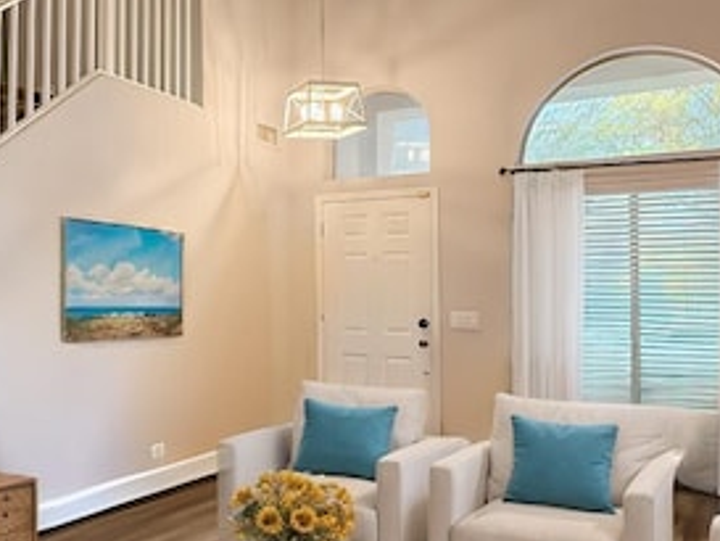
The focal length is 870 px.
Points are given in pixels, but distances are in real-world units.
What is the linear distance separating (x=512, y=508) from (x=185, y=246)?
3.21m

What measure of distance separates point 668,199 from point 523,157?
1.02 meters

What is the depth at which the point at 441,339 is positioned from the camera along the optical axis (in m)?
6.93

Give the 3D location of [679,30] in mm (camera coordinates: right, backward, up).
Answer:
(2128, -6331, 1646)

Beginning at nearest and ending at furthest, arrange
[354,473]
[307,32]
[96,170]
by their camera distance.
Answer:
[354,473]
[96,170]
[307,32]

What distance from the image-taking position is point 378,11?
7.20 metres

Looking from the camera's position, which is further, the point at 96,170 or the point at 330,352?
the point at 330,352

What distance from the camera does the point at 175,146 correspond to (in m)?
6.09

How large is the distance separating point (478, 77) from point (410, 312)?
1.89 meters

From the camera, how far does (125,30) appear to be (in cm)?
564

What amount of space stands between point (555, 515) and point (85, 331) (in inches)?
115

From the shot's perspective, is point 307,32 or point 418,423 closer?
point 418,423

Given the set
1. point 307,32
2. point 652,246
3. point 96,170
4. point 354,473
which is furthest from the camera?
point 307,32

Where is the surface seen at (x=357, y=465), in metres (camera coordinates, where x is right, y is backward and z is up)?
(-0.03, -4.29, -0.95)

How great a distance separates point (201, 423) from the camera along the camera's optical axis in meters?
6.37

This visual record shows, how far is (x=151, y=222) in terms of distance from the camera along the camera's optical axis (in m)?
5.83

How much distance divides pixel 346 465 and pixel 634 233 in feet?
10.3

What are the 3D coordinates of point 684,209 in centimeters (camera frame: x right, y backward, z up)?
(215, -632, 42)

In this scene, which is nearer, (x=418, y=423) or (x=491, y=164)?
(x=418, y=423)

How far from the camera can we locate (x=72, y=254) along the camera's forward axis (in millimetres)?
5073

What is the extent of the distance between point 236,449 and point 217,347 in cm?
249

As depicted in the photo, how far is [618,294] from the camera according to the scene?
6.49 m

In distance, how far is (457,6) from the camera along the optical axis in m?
6.92
